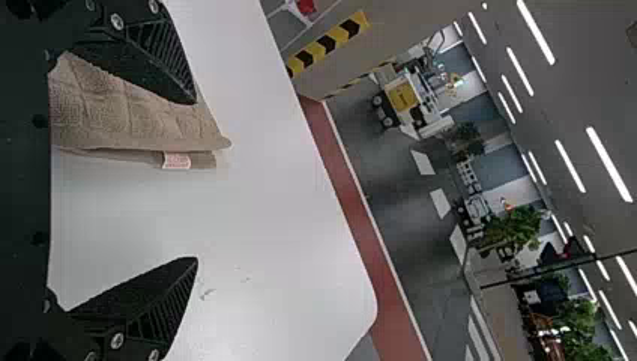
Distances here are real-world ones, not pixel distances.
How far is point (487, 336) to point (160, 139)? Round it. About 6.3 m
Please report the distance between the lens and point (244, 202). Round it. About 0.4 m
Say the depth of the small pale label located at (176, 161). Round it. About 0.3 m
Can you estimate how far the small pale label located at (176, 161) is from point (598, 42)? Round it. About 5.0 m
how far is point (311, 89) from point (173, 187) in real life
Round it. About 2.6 m
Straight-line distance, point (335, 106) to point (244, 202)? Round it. About 3.5 m
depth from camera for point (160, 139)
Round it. About 0.3 m
